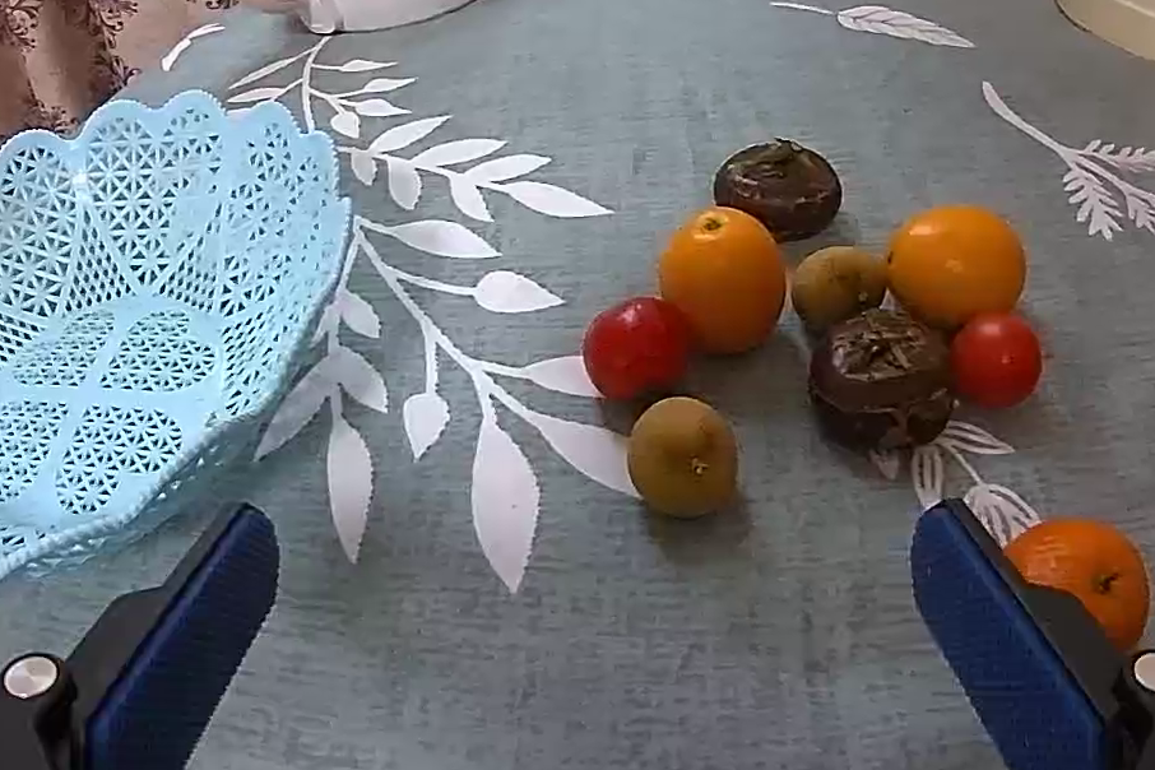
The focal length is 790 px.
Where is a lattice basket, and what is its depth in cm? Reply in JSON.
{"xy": [38, 371], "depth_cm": 22.8}
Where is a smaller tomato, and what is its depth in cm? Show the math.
Position in the image: (634, 348)
Endpoints: (583, 360), (690, 333)
Size in pixels = √((690 - 583)² + (360 - 333)²) = 110 px
Real size ≈ 2.9 cm
Distance = focal length · real size / size in pixels = 790 · 2.9 / 110 = 20.8 cm
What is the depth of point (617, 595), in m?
0.169
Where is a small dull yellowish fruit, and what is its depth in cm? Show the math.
Position in the image: (683, 446)
Endpoints: (682, 397), (682, 516)
Size in pixels = 516 - 397 = 119 px
Real size ≈ 2.8 cm
Distance = focal length · real size / size in pixels = 790 · 2.8 / 119 = 18.6 cm
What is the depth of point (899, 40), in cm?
36.0
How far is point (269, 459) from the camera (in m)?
0.206
